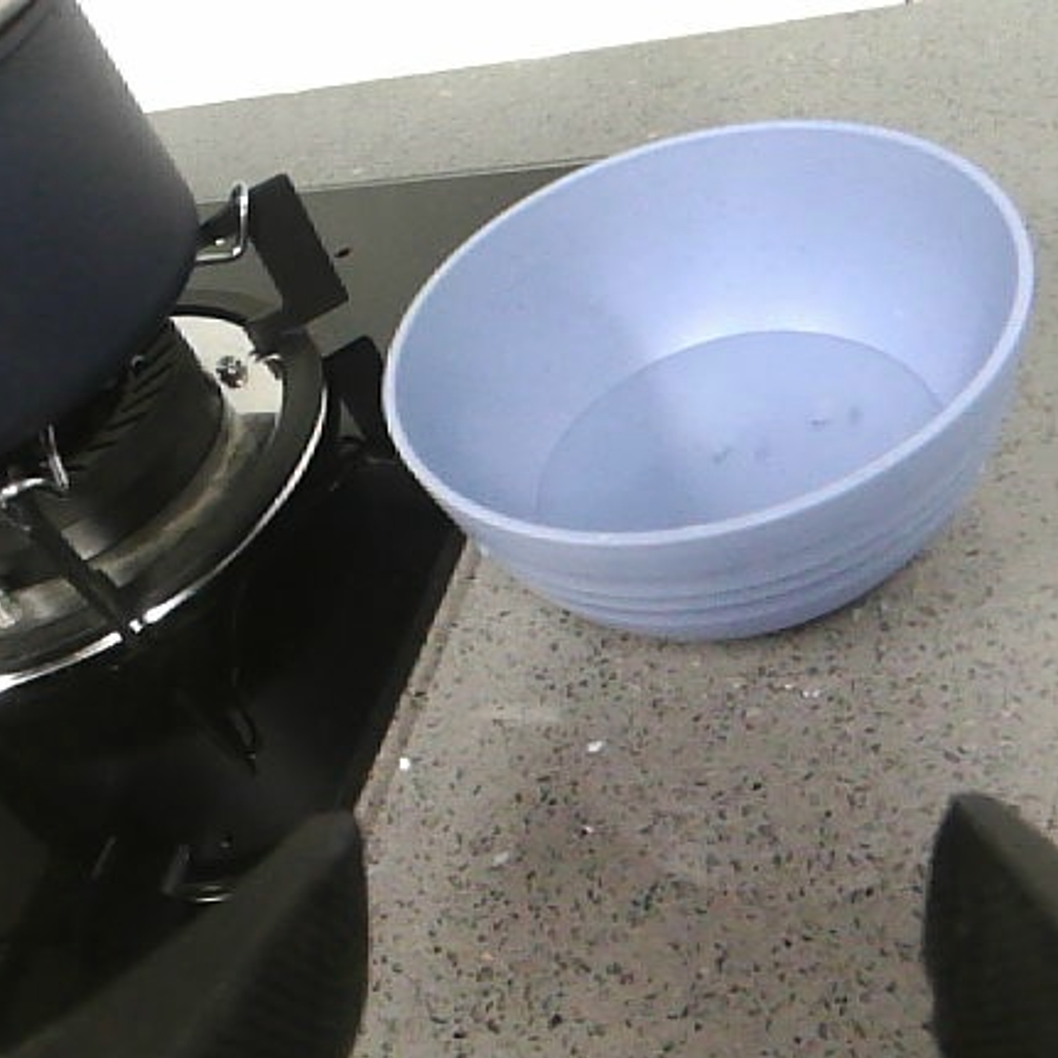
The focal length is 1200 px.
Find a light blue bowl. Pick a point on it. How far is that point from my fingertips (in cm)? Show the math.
Where the fingertips would meet: pixel (664, 890), depth ~ 11.7 cm
Light blue bowl: pixel (705, 381), depth ~ 34.7 cm
Ahead = object depth - fingertip depth = 34.7 - 11.7 = 23.0 cm
Right of the fingertips ~ 1.3 cm
Down from the fingertips ~ -8.4 cm
Total distance = sqrt(ahead**2 + right**2 + down**2) = sqrt(23.0**2 + 1.3**2 + (-8.4)**2) = 24.5 cm
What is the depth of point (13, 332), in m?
0.297
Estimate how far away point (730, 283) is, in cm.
34.5
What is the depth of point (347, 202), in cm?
49.3
